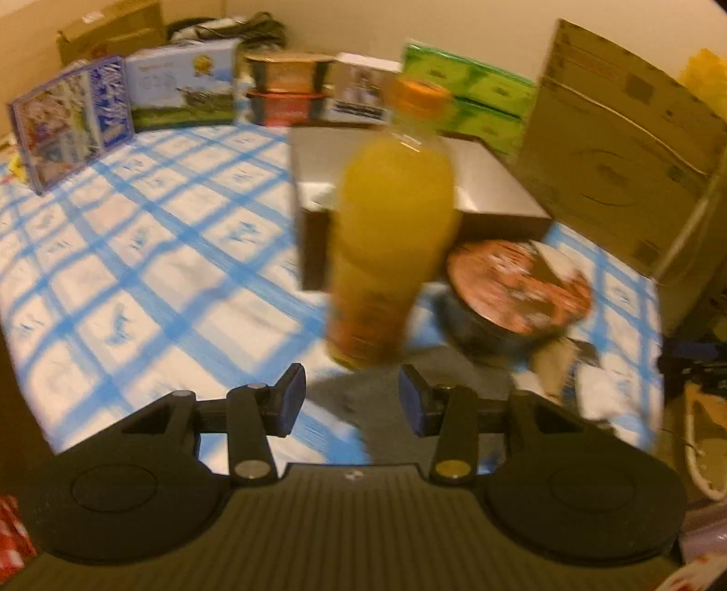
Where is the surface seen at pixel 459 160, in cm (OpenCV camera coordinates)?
(18.0, -25.1, 58.7)

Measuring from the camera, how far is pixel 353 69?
1.932 feet

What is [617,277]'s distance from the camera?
54.8 centimetres

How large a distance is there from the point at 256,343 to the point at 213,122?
625 millimetres

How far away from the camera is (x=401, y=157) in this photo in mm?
199

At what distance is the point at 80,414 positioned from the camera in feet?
0.811

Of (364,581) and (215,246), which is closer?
(364,581)

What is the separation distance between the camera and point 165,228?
1.459 feet

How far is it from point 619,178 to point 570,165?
0.354 ft

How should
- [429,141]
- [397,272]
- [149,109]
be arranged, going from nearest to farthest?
[429,141], [397,272], [149,109]

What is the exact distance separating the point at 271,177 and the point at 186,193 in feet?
0.504

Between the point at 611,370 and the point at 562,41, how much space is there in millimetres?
563

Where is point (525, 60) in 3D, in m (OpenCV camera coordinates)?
(0.547, -0.774, 0.849)

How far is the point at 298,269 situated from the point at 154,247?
22.1cm

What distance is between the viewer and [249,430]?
0.075m

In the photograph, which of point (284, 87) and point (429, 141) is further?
point (284, 87)

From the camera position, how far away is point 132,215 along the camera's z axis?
0.453 metres

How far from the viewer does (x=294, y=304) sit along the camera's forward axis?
397 mm

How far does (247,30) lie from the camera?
3.445ft

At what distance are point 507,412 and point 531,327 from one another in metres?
0.260

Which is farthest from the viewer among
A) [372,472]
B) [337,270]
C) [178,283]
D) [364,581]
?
[178,283]

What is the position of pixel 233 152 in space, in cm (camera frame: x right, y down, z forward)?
(-26.3, -28.8, 61.6)

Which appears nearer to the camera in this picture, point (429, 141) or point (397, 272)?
point (429, 141)
